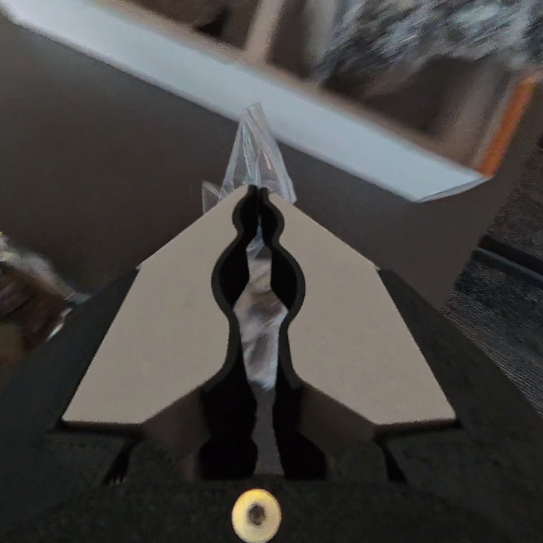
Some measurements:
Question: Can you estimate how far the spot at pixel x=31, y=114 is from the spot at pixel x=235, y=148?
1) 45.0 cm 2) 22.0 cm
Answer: 2

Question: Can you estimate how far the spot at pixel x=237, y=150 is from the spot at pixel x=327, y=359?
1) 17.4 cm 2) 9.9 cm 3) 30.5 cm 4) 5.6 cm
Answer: 2

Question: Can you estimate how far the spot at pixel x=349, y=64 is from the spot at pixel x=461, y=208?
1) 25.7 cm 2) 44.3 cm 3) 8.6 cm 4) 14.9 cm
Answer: 4

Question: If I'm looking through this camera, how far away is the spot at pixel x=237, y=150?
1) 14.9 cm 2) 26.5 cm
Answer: 1

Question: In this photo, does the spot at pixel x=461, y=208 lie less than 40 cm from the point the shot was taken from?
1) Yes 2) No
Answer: 1

